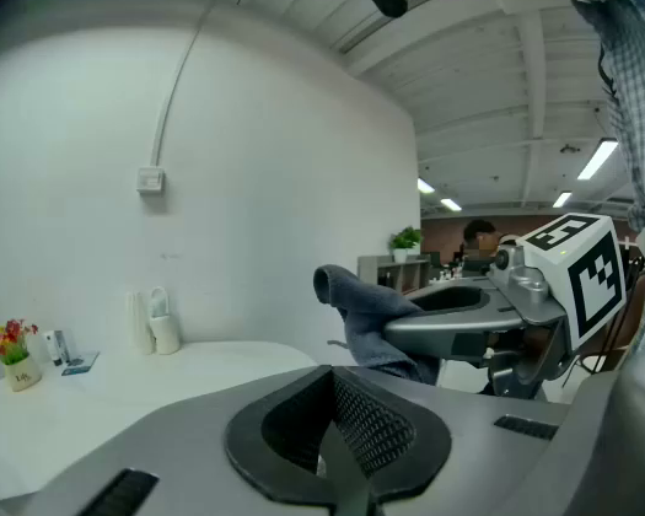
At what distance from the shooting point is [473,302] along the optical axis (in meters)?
0.140

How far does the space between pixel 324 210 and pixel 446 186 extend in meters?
4.171

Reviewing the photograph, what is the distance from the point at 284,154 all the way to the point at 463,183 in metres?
4.345

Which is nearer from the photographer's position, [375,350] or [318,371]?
[318,371]

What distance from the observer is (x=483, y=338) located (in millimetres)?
90

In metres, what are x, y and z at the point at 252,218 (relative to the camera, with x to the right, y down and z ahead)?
(-0.296, -0.172, 0.759)

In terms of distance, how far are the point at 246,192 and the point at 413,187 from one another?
1.535 metres

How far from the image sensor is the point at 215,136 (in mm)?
641

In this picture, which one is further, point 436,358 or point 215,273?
point 215,273

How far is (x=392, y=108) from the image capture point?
1432 mm

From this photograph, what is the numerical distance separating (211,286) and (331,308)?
64.4 centimetres

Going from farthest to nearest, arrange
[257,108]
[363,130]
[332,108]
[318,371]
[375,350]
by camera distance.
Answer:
[363,130] > [332,108] > [257,108] > [375,350] > [318,371]

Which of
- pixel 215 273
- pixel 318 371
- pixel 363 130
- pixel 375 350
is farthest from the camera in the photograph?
pixel 363 130

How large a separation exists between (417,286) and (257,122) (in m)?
1.573

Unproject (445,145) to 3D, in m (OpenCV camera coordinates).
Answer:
(1.829, -1.739, 2.298)

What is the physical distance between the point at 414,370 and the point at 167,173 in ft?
2.851

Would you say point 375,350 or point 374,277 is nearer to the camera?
point 375,350

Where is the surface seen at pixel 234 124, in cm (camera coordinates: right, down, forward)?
(-38.0, -58.5, 68.0)

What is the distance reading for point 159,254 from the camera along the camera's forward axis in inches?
21.52

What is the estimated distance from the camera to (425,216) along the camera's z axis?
4705 millimetres

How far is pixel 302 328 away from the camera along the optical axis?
0.924 metres

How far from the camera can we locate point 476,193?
3762mm

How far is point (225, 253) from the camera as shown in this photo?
0.696 meters
